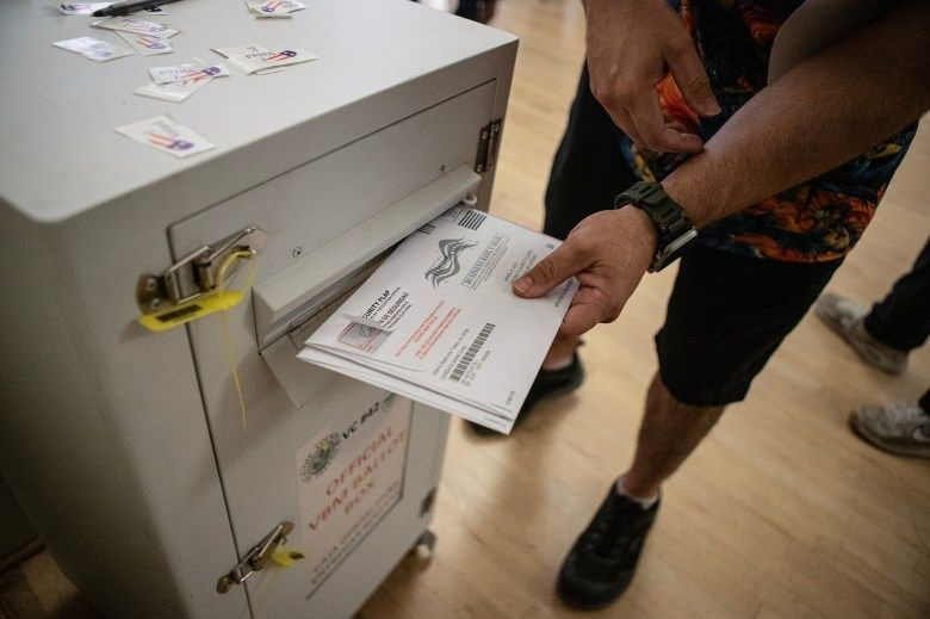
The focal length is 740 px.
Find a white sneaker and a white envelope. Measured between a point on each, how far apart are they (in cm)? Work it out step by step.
White sneaker: at (857, 333), depth ≈ 157.5 cm
White envelope: at (448, 319), depth ≈ 56.8 cm
Gap across the image ≈ 85.4 cm
Depth gap = 157.5 − 56.8 = 100.7 cm
Total distance = √(gap across the image² + depth gap²) = √(85.4² + 100.7²) = 132.0 cm
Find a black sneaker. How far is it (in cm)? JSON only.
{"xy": [606, 553], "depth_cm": 106.1}
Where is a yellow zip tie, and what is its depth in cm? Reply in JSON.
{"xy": [225, 319], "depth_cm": 49.3}
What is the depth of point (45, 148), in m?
0.428
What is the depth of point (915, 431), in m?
1.345
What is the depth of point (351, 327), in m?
0.541
